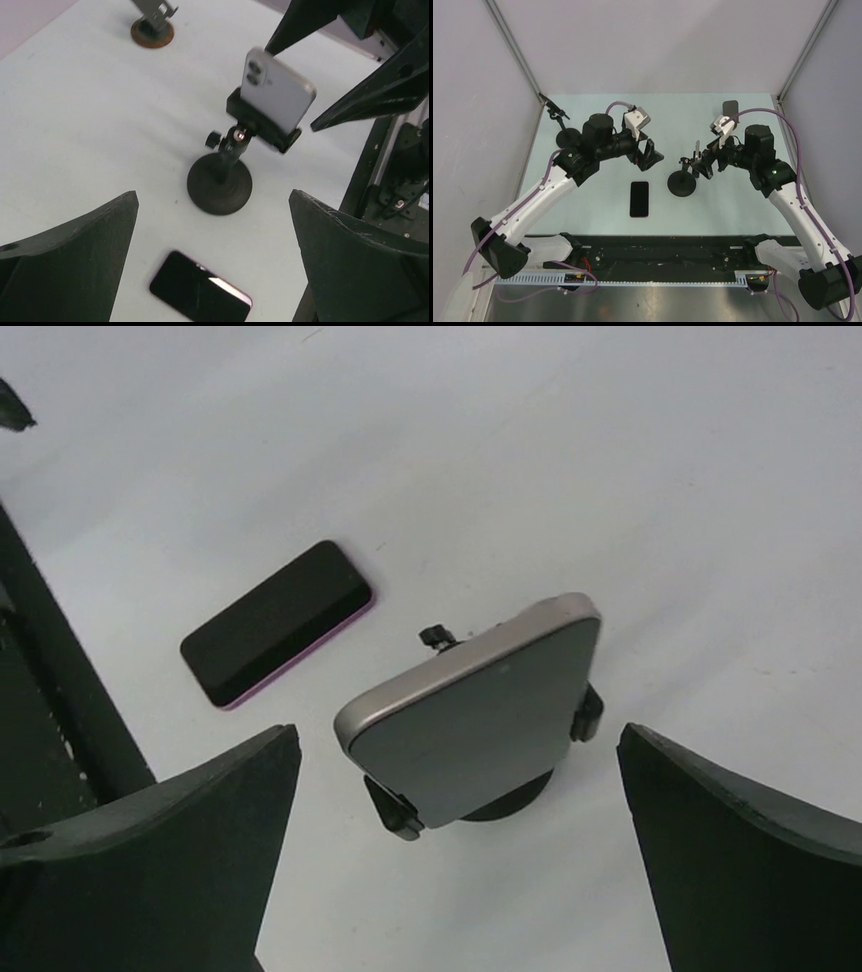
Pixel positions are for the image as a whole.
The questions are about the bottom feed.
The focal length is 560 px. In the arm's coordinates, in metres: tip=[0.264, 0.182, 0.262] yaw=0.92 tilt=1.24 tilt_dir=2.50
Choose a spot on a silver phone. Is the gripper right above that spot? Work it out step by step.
Silver phone: pixel (477, 708)
Spot straight below the gripper: (457, 735)
Error right in the image ≈ 0.006 m
Error up in the image ≈ 0.007 m
Image right, in the arm's axes = (cos(yaw), sin(yaw)) = (cos(0.92), sin(0.92)) = (0.606, 0.796)
Image up, in the arm's axes = (-sin(yaw), cos(yaw)) = (-0.796, 0.606)
Move = error right × image right + error up × image up = 0.006 × (0.606, 0.796) + 0.007 × (-0.796, 0.606) = (-0.002, 0.009) m
Goal = tip + move = (0.264, 0.182) + (-0.002, 0.009) = (0.262, 0.191) m
Distance to move = √((-0.002)² + 0.009²) = 0.009 m
Lined up (within 0.02 m)? 0.009 < 0.02, so yes
